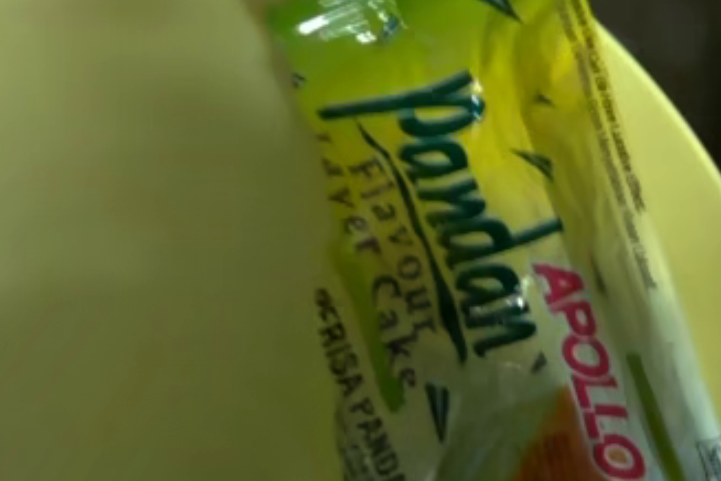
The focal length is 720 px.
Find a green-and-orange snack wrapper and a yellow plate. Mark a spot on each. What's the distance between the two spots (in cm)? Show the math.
Green-and-orange snack wrapper: pixel (525, 409), depth ≈ 9.8 cm
Yellow plate: pixel (40, 402), depth ≈ 10.2 cm
Gap across the image ≈ 6.9 cm
Depth gap = 10.2 - 9.8 = 0.4 cm
Total distance = √(gap across the image² + depth gap²) = √(6.9² + 0.4²) = 6.9 cm
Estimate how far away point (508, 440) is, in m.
0.098
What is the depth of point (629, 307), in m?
0.098
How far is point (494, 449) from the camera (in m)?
0.098
